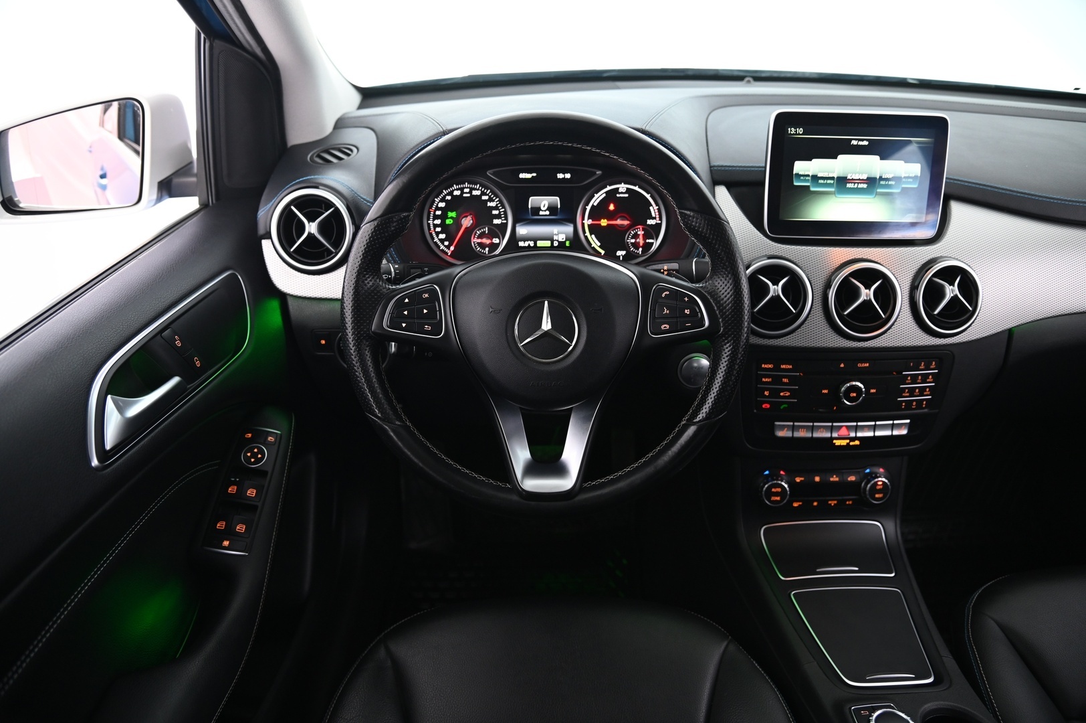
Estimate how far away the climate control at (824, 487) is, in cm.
93.9
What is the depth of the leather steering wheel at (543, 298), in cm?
68.2
